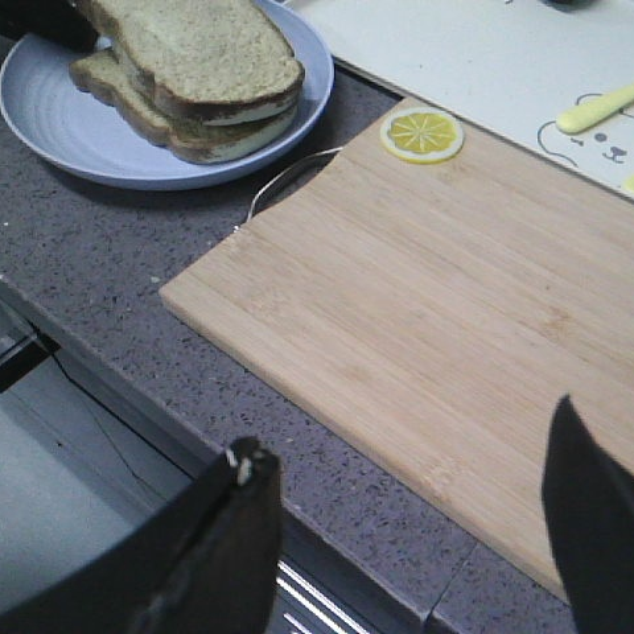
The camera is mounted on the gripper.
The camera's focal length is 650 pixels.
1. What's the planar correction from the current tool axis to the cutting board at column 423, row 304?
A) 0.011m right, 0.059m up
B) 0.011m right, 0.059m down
B) 0.011m right, 0.059m down
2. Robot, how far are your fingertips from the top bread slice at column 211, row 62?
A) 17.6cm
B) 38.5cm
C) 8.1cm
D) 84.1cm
B) 38.5cm
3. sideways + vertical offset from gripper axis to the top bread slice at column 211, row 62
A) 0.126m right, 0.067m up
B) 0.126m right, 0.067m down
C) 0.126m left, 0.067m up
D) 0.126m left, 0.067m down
C) 0.126m left, 0.067m up
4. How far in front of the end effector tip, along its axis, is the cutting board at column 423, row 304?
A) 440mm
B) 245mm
B) 245mm
